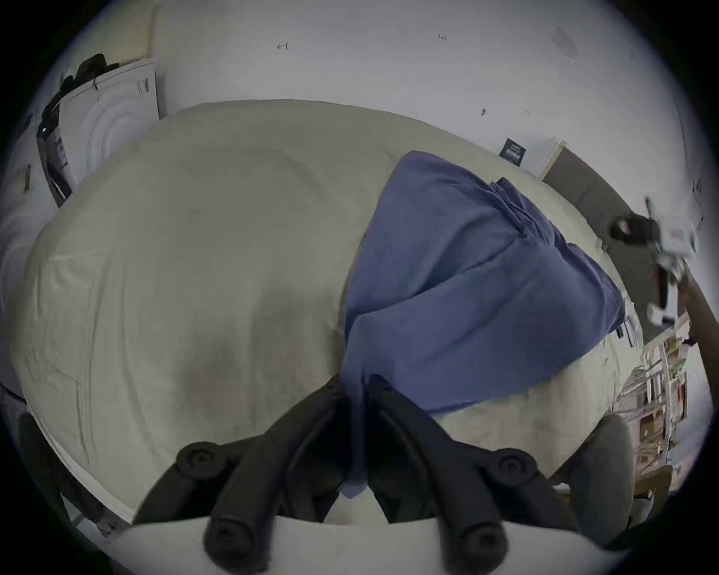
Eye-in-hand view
<question>Can you tell how far the spot at pixel 488,275 is from the camera in cm? Tell me briefly.</question>
<answer>In camera coordinates, the spot at pixel 488,275 has a depth of 19.9cm.</answer>
<question>Checking: how far is the spot at pixel 352,150 from the spot at pixel 360,127 in cm? Tell me briefly.</question>
<answer>The spot at pixel 352,150 and the spot at pixel 360,127 sit about 18.9cm from each other.</answer>
<question>Please give distance of the spot at pixel 451,258 from the spot at pixel 488,275. Measure in cm. Tell me briefly.</question>
<answer>distance from the spot at pixel 451,258 to the spot at pixel 488,275 is roughly 4.7cm</answer>
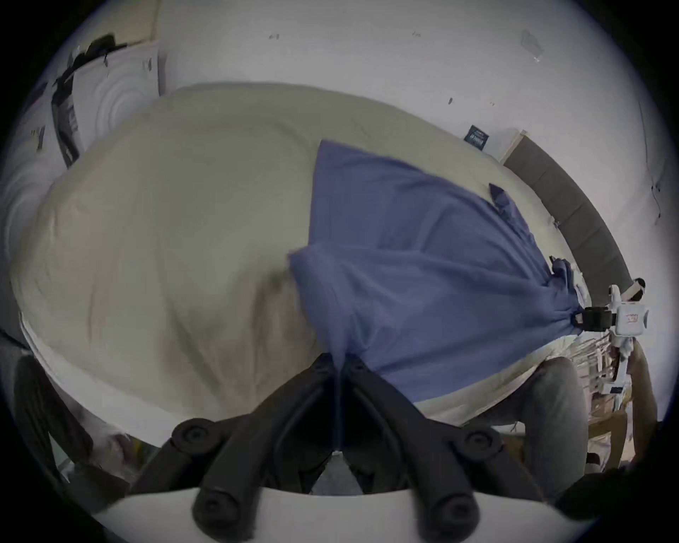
<question>Can you tell how far the spot at pixel 215,117 is from the camera in cm? Tell me briefly.</question>
<answer>In camera coordinates, the spot at pixel 215,117 has a depth of 27.9cm.</answer>
<question>Checking: how far is the spot at pixel 196,339 from the spot at pixel 215,117 in cm? Tell me briefly.</question>
<answer>The spot at pixel 196,339 and the spot at pixel 215,117 sit about 42.9cm from each other.</answer>
<question>Please give distance of the spot at pixel 331,197 from the spot at pixel 255,227. Measure in cm. Tell me briefly.</question>
<answer>distance from the spot at pixel 331,197 to the spot at pixel 255,227 is roughly 9.5cm</answer>
